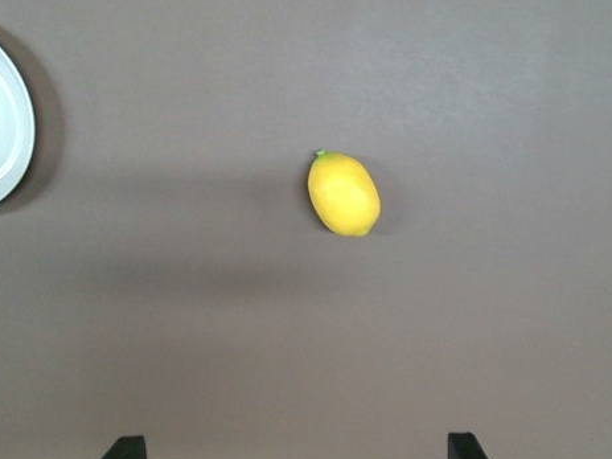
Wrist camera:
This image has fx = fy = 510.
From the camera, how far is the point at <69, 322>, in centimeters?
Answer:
59.7 centimeters.
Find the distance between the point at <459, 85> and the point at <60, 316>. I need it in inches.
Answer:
20.1 inches.
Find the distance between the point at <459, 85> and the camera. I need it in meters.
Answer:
0.524 meters.
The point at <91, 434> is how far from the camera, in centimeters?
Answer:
62.2 centimeters.
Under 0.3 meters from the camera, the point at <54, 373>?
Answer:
No.
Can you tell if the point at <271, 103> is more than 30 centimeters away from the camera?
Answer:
Yes.
